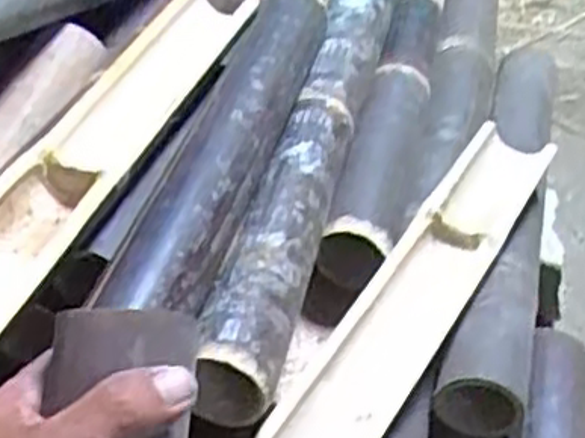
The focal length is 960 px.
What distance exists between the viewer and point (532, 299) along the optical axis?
0.751 m

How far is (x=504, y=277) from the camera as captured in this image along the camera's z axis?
72.9 centimetres

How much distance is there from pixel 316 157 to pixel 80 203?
0.188m

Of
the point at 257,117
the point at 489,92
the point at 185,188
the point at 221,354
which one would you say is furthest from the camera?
the point at 489,92

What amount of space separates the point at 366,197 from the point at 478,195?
89 mm

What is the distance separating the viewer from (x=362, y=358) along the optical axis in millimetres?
659

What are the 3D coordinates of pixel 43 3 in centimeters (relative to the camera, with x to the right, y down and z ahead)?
(-22.7, -19.6, 86.9)

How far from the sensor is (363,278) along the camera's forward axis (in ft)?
2.357

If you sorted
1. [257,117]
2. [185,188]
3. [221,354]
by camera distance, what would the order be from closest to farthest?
[221,354]
[185,188]
[257,117]

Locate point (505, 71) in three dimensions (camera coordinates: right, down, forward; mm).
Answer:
(223, -154, 1014)

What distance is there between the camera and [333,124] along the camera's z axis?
0.768 metres

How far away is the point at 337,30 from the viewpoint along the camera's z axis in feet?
2.796

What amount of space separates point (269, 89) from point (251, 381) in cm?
24.3

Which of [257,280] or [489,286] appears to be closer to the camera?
[257,280]

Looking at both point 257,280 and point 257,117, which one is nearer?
point 257,280

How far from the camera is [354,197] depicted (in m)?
0.756

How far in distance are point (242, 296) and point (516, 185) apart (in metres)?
0.287

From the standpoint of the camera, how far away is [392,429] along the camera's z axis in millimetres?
638

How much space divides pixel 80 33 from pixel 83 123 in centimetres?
12.7

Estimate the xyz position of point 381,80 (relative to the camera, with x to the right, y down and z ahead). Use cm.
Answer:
(8.0, -12.3, 86.3)

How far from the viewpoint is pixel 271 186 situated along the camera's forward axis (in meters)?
0.689

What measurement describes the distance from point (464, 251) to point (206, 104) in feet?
0.734

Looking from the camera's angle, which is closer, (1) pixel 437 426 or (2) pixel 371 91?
(1) pixel 437 426
